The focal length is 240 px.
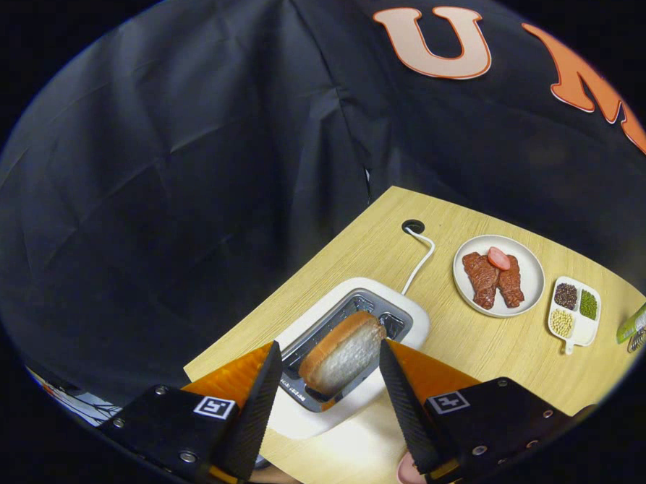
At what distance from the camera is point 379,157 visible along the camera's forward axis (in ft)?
2.849

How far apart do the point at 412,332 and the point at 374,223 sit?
41.7 centimetres

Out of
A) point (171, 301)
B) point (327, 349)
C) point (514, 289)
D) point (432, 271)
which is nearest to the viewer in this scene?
point (327, 349)

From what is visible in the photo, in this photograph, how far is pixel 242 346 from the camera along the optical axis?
1.314ft

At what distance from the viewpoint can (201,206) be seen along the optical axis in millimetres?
659

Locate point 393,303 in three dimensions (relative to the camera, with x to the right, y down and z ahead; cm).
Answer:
(7.3, 7.2, 23.1)

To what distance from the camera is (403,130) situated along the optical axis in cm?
72.4

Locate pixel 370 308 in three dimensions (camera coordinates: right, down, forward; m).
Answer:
(0.050, 0.080, 0.235)

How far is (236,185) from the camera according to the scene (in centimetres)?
71.1

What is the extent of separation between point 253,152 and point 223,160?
108 millimetres

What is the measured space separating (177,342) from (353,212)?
3.124 feet

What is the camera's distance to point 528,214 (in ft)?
1.614

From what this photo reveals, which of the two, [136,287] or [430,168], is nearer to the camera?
[136,287]

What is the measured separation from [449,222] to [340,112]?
0.607 meters

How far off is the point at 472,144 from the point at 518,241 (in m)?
0.346

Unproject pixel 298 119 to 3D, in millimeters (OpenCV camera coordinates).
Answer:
(-90, -501, 738)

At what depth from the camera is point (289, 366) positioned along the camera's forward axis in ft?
0.689

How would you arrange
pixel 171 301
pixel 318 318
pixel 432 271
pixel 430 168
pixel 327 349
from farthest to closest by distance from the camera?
pixel 430 168 → pixel 171 301 → pixel 432 271 → pixel 318 318 → pixel 327 349

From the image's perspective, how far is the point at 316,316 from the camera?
0.247m

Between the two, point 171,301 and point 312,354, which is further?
point 171,301

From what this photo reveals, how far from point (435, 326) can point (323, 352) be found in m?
0.272

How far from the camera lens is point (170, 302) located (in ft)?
2.158
